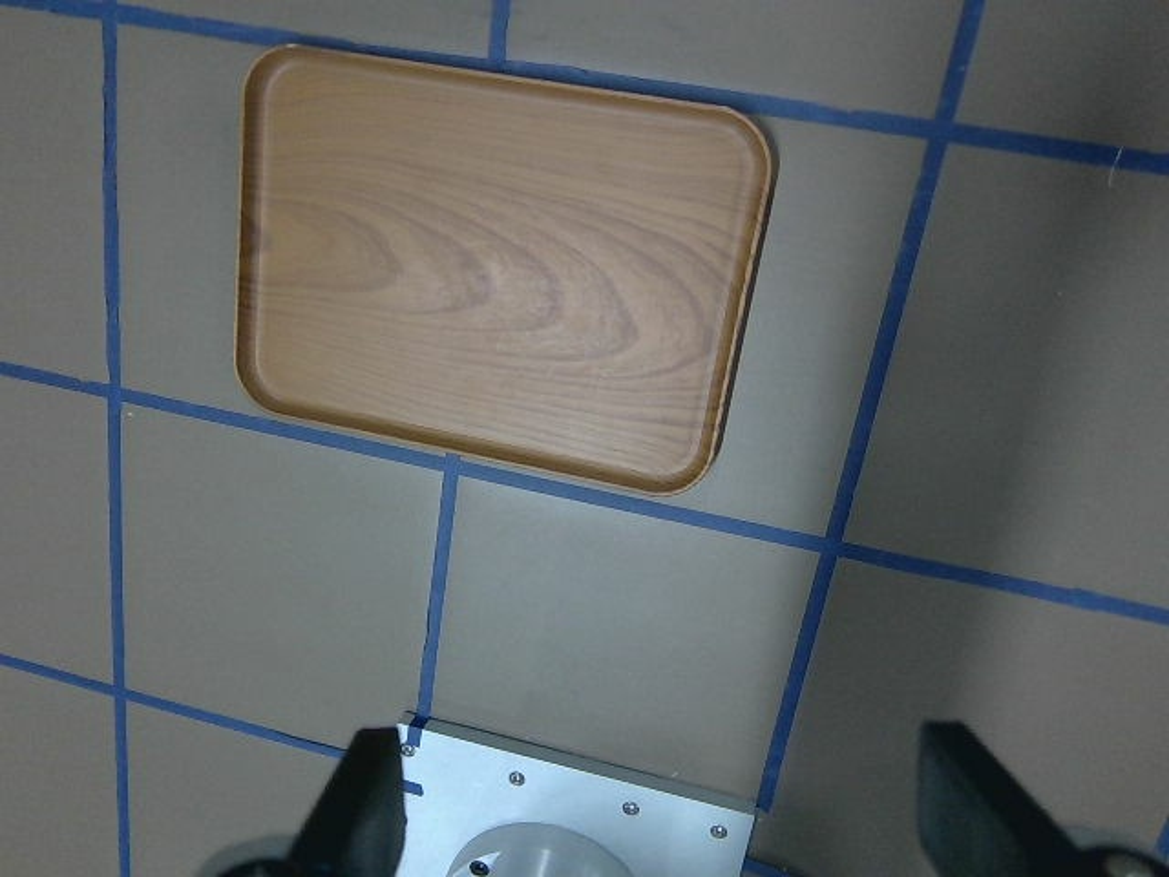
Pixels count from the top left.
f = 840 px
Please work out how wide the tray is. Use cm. About 30.9 cm.
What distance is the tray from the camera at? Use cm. I'd say 49.7 cm.
